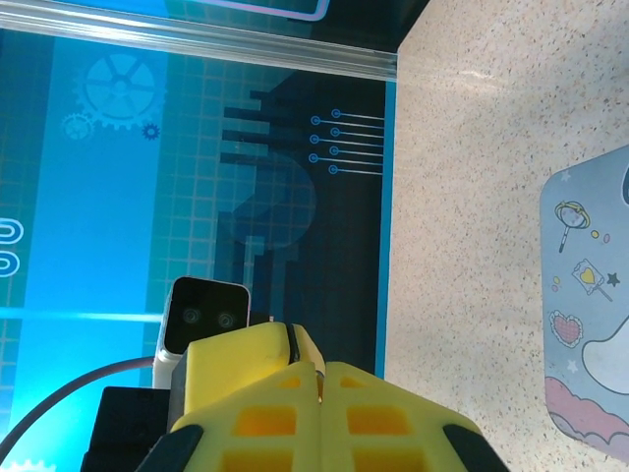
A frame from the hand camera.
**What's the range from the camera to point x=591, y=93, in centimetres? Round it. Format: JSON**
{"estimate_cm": 27}

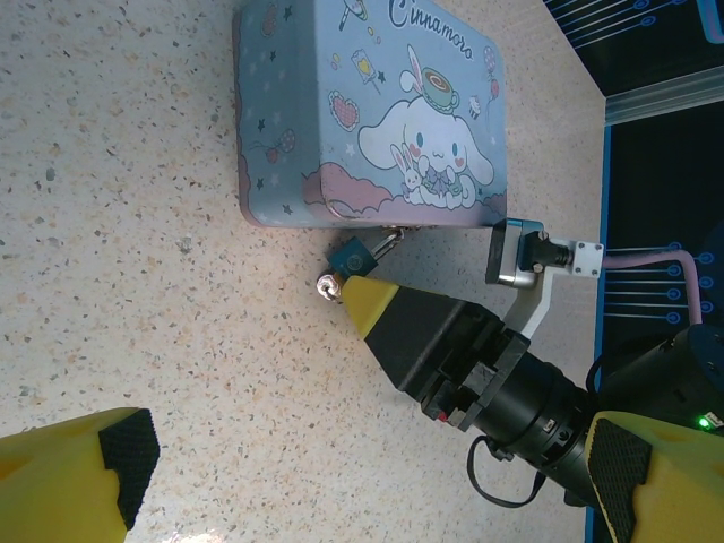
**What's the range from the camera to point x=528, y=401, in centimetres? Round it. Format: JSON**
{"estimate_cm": 24}

